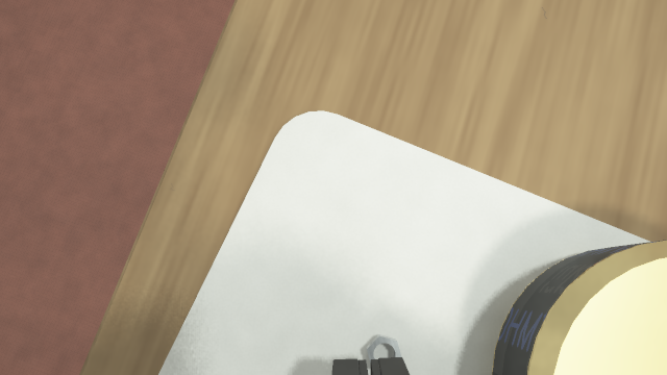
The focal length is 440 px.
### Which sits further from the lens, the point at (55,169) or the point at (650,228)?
The point at (55,169) sits farther back.

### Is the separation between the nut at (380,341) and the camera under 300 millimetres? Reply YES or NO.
YES

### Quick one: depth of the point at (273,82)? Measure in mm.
162 millimetres from the camera.

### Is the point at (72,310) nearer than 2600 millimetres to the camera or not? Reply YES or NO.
YES

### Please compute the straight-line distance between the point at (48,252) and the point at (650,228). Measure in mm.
1281 millimetres

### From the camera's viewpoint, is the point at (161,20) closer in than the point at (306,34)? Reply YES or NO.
NO

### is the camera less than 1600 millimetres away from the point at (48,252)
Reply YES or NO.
YES

